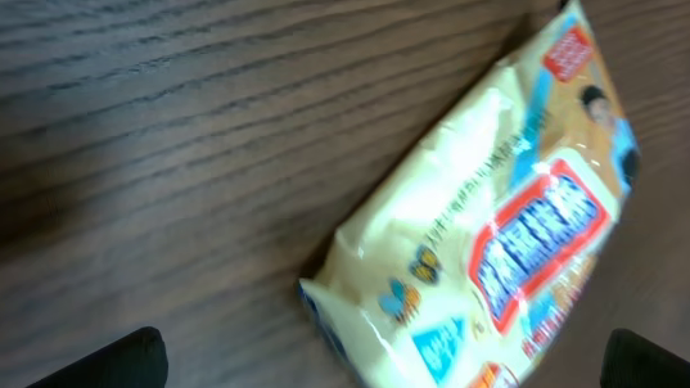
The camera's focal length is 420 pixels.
Q: How far left/right must the TCP travel to sit in line with the snack packet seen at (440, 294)? Measure in centimetres.
A: 2.7 to the right
Q: How far ahead of the fingertips is the snack packet, measured along the gripper's pointing direction? Measure in centimetres.
A: 6.5
